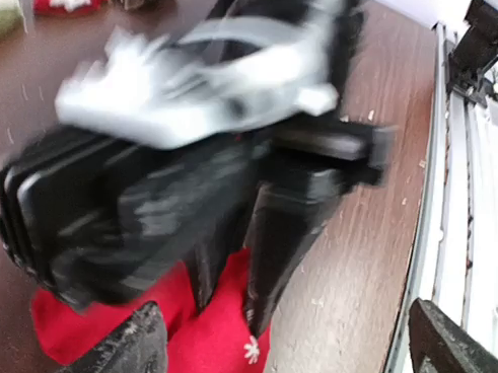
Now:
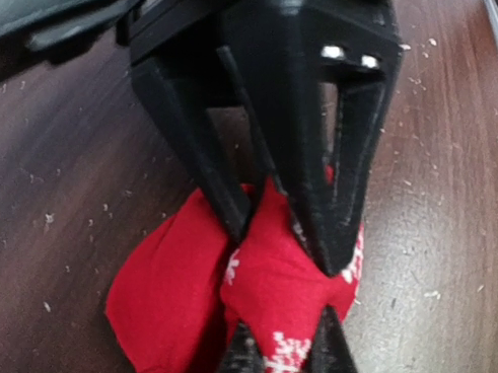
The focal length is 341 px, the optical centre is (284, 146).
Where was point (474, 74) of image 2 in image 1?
[398, 146]
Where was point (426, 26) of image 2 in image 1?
[369, 100]
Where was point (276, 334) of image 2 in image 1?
moved
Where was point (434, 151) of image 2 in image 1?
[343, 203]
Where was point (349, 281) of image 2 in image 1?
moved
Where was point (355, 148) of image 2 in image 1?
moved
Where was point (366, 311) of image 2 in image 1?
hidden
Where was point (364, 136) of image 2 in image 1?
moved
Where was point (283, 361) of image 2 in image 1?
moved
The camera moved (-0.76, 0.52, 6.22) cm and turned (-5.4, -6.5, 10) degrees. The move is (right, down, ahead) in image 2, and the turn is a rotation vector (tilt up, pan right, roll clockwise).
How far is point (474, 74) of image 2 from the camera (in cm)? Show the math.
In image 1: (398, 146)
Lens distortion: too large to triangulate
Estimated depth: about 22.5 cm
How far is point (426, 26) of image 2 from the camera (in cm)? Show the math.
In image 1: (369, 100)
Lens distortion: too large to triangulate
Estimated depth: about 25.9 cm
